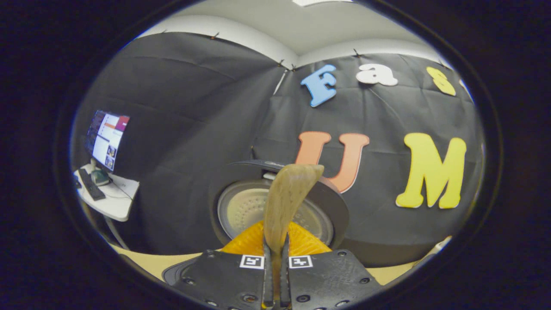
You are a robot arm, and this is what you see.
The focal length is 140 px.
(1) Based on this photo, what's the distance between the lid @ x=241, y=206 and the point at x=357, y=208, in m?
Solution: About 0.457 meters
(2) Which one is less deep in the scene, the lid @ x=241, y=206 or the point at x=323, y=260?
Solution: The point at x=323, y=260
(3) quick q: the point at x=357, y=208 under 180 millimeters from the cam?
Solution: No
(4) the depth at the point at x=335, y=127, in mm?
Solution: About 610 millimeters
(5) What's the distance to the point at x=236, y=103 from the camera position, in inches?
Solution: About 31.5 inches
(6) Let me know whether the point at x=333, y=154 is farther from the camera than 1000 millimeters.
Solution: No
